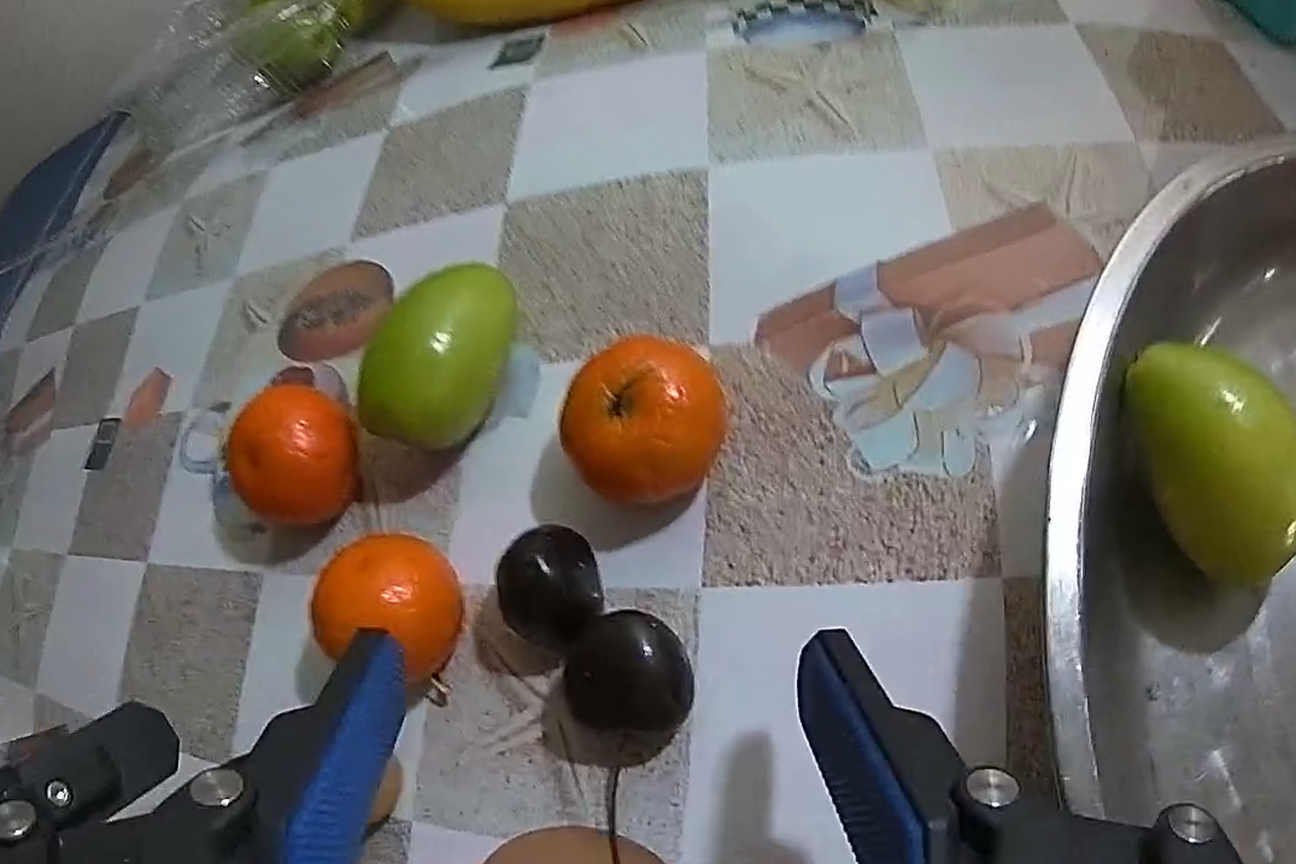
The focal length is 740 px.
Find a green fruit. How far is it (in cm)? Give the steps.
Position in the image: (434, 359)
Edge pixels: (374, 332), (502, 370)
Apparent size = √((502 - 374)² + (370 - 332)²) = 134 px
Actual size ≈ 3.4 cm
Depth = focal length × actual size / apparent size = 740 × 3.4 / 134 = 18.8 cm
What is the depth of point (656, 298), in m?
0.20
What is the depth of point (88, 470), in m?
0.27
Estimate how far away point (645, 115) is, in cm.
22.7
